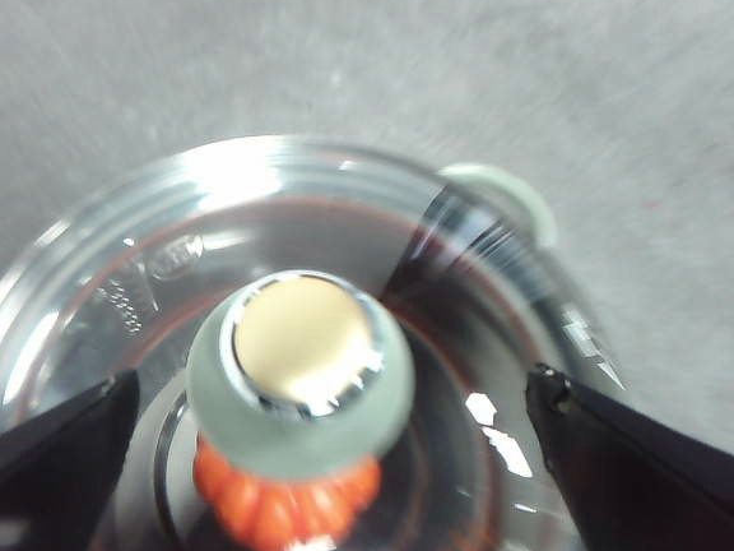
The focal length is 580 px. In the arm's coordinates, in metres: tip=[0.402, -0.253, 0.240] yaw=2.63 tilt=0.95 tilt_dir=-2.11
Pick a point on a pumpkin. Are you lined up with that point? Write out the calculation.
Pumpkin: at (268, 515)
Spot straight below the gripper: (329, 450)
Gap right in the picture ~ -0.022 m
Gap up in the picture ~ -0.003 m
Picture right, in the arm's axes = (cos(yaw), sin(yaw)) = (cos(2.63), sin(2.63)) = (-0.872, 0.490)
Picture up, in the arm's axes = (-sin(yaw), cos(yaw)) = (-0.490, -0.872)
Move = gap right * picture right + gap up * picture up = -0.022 * (-0.872, 0.490) + (-0.003) * (-0.490, -0.872) = (0.021, -0.008) m
Goal = tip + move = (0.402, -0.253) + (0.021, -0.008) = (0.423, -0.261) m
Length of the move = sqrt(0.021**2 + (-0.008)**2) = 0.022 m
Lined up (within 0.02 m)? 0.022 >= 0.02, so no
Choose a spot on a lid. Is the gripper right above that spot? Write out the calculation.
Lid: at (115, 292)
Spot straight below the gripper: (329, 450)
Gap right in the picture ~ -0.091 m
Gap up in the picture ~ 0.080 m
Picture right, in the arm's axes = (cos(yaw), sin(yaw)) = (cos(2.63), sin(2.63)) = (-0.872, 0.490)
Picture up, in the arm's axes = (-sin(yaw), cos(yaw)) = (-0.490, -0.872)
Move = gap right * picture right + gap up * picture up = -0.091 * (-0.872, 0.490) + 0.080 * (-0.490, -0.872) = (0.040, -0.114) m
Goal = tip + move = (0.402, -0.253) + (0.040, -0.114) = (0.442, -0.367) m
Length of the move = sqrt(0.040**2 + (-0.114)**2) = 0.121 m
Lined up (within 0.02 m)? 0.121 >= 0.02, so no
